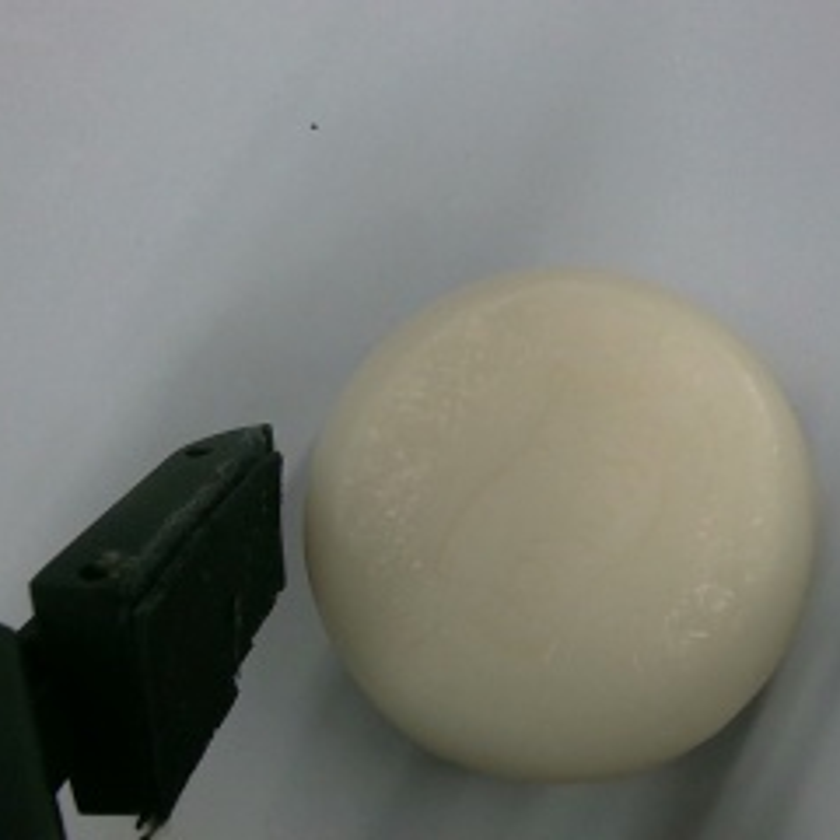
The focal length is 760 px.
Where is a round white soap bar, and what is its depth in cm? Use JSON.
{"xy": [561, 491], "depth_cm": 9.0}
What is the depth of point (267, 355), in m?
0.134
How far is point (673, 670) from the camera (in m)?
0.086
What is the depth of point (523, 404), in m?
0.093
